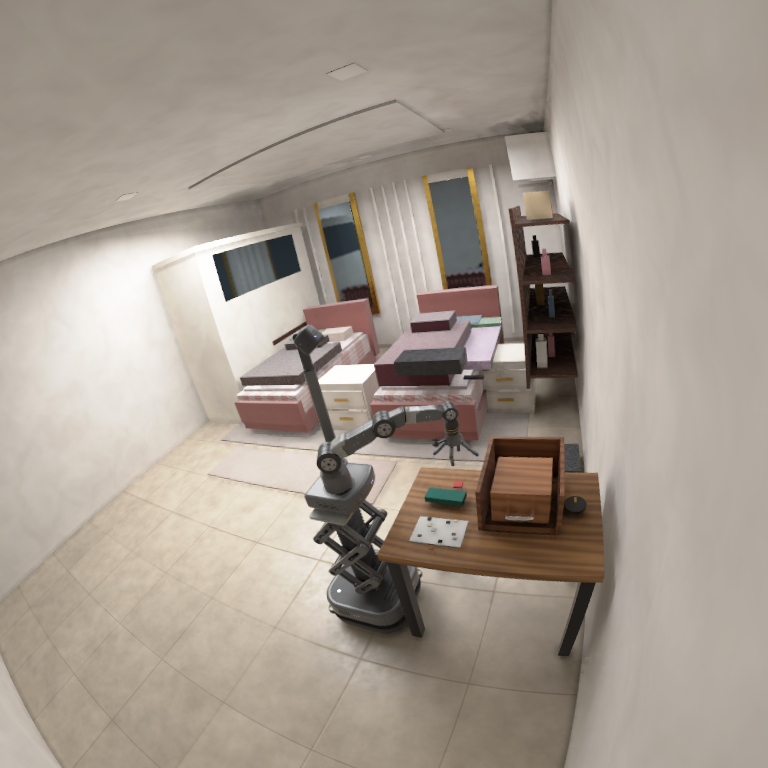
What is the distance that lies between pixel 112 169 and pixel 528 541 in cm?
328.7

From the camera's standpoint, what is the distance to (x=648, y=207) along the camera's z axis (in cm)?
70.3

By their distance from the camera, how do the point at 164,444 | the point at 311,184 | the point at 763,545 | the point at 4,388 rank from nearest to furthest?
the point at 763,545, the point at 4,388, the point at 164,444, the point at 311,184

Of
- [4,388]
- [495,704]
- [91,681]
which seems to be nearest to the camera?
[495,704]

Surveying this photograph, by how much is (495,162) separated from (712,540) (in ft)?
16.838

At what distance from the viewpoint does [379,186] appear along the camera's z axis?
16.561 feet

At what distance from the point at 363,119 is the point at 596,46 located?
2.414 m

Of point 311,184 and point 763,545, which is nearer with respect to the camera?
point 763,545

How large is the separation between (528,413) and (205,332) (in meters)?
3.743

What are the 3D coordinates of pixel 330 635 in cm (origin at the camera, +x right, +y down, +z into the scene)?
(-31.0, 145.8, 185.9)

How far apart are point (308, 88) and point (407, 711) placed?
3433 millimetres

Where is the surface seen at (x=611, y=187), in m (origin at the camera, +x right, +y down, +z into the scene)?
(0.806, -0.696, 1.055)

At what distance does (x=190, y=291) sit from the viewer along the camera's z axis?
4013 mm

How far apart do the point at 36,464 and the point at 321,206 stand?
5206 mm

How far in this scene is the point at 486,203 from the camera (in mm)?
4630

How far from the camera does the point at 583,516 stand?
1.363m

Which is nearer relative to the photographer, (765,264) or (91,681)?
(765,264)

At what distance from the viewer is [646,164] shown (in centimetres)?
63.7

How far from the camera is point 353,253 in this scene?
5.580 metres

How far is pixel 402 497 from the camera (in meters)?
2.891

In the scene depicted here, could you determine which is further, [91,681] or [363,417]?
[363,417]

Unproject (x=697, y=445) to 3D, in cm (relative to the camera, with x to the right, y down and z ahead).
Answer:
(57.4, 11.3, 52.4)

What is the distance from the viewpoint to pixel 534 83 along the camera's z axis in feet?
6.876
